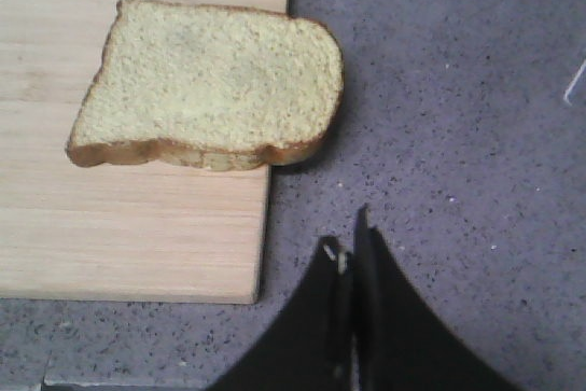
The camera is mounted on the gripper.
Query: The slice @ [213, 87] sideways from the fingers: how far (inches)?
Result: left: 3
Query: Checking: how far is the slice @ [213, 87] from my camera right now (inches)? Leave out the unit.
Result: 12
